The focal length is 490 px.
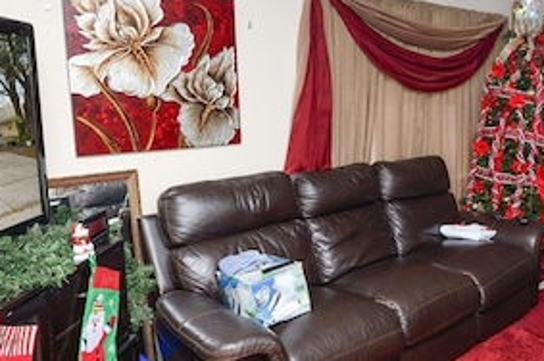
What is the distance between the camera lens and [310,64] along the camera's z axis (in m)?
3.09

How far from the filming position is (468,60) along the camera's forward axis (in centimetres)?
378

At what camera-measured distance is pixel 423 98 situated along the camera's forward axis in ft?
12.1

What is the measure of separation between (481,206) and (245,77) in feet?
7.11

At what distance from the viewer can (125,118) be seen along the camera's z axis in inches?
107

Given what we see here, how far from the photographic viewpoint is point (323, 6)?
3076mm

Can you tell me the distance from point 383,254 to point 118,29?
73.7 inches

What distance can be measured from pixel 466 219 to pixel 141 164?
2.05 m

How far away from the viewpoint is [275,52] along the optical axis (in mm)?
3046

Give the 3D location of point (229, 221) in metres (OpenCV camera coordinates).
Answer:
(-0.17, 0.20, 2.67)

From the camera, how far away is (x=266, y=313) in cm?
223

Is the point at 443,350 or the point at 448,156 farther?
the point at 448,156

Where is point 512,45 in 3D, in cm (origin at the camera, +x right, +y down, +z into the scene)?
(195, -111, 360)

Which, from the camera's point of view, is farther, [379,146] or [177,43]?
[379,146]

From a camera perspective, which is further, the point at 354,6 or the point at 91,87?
the point at 354,6

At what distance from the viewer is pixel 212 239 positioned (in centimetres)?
264

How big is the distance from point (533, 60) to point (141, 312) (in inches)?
127

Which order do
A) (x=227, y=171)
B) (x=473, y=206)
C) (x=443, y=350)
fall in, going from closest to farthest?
(x=443, y=350), (x=227, y=171), (x=473, y=206)

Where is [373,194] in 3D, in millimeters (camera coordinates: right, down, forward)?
(669, 88, 3108)

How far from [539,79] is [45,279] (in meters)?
3.44

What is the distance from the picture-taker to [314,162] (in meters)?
3.18

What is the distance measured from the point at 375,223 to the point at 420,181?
495 mm

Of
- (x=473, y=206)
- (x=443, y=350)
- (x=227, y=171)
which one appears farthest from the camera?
(x=473, y=206)
